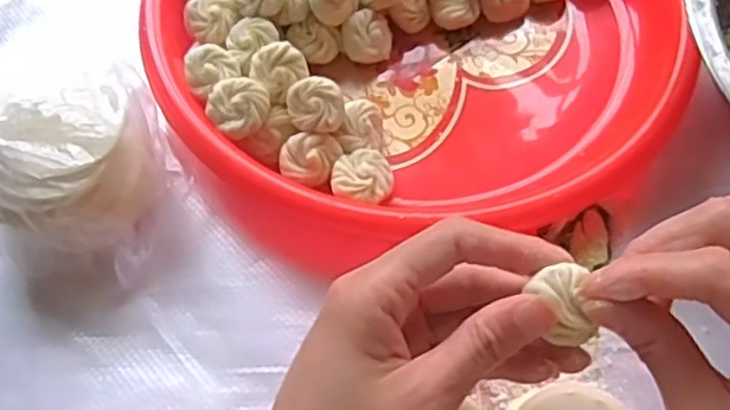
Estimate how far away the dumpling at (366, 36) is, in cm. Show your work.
Endpoints: (366, 8), (366, 64)
Physical size ≈ 3.1 cm
Size in the image = 64 - 8 = 56 px
Focal length ≈ 730 px
Distance = focal length * physical size / size in the image = 730 * 3.1 / 56 = 40.4 cm
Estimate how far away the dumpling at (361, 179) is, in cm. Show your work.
Endpoints: (330, 176), (393, 176)
Physical size ≈ 3.2 cm
Size in the image = 393 - 330 = 63 px
Distance = focal length * physical size / size in the image = 730 * 3.2 / 63 = 37.1 cm
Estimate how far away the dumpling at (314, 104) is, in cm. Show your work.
Endpoints: (286, 104), (344, 104)
Physical size ≈ 2.9 cm
Size in the image = 344 - 286 = 58 px
Distance = focal length * physical size / size in the image = 730 * 2.9 / 58 = 36.5 cm
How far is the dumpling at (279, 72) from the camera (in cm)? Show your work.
Endpoints: (250, 60), (285, 101)
Physical size ≈ 2.8 cm
Size in the image = sqrt((285 - 250)^2 + (101 - 60)^2) = 54 px
Distance = focal length * physical size / size in the image = 730 * 2.8 / 54 = 37.9 cm
